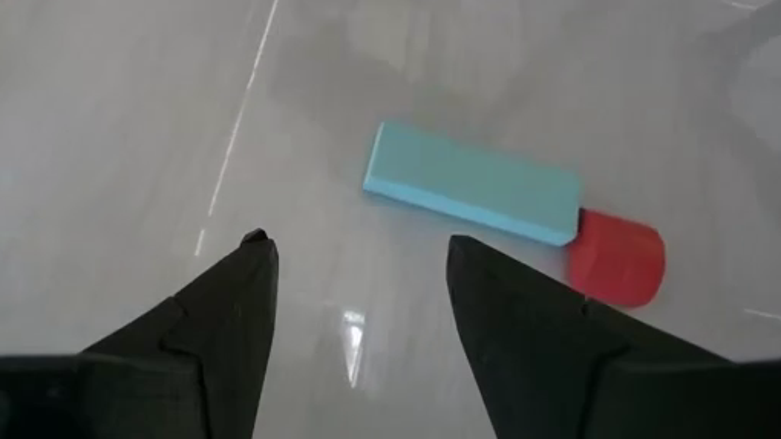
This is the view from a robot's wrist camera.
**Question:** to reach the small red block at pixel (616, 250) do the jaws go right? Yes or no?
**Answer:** Yes

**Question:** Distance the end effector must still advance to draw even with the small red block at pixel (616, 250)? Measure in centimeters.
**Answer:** 7.9 centimeters

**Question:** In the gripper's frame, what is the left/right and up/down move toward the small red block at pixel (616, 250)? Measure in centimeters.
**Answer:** 10.9 centimeters to the right and 4.3 centimeters down

